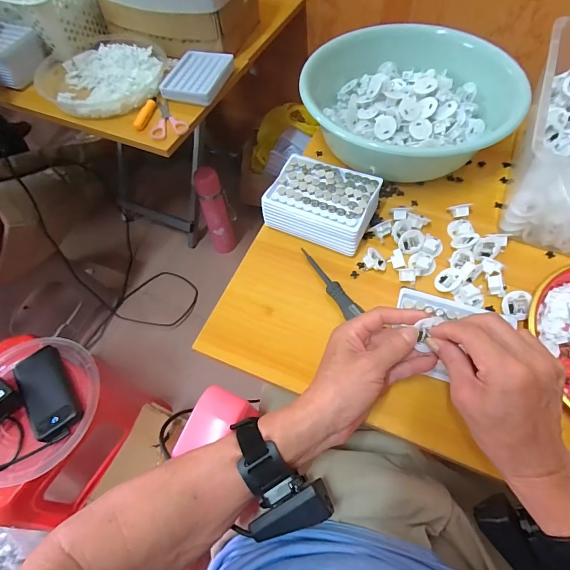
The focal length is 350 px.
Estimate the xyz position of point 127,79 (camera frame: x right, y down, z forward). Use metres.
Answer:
(-0.270, -0.352, 0.608)

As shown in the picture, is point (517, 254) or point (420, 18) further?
point (420, 18)

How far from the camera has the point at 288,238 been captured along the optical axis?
46.7cm

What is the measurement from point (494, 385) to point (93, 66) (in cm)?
77.1

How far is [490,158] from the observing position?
516 mm

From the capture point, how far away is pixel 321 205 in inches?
17.04

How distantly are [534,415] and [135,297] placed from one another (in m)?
0.913

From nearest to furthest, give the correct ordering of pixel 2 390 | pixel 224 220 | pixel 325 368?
pixel 325 368, pixel 2 390, pixel 224 220

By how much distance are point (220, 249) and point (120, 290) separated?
0.945ft

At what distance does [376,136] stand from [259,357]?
35.7 cm

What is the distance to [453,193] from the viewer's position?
0.497 meters

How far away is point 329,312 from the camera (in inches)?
16.61

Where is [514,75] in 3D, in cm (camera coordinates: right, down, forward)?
(29.7, -27.0, 45.8)

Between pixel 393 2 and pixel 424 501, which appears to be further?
pixel 393 2

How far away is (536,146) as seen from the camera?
344 mm

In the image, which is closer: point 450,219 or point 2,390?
point 450,219

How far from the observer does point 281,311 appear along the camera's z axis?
426mm

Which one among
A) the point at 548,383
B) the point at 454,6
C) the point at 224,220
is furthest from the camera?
the point at 224,220

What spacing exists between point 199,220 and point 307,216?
0.638 metres

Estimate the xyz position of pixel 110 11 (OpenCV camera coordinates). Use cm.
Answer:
(-30.0, -47.1, 61.1)

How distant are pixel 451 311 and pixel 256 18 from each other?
687mm

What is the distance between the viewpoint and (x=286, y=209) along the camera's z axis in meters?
0.440

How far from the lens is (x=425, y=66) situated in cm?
55.0
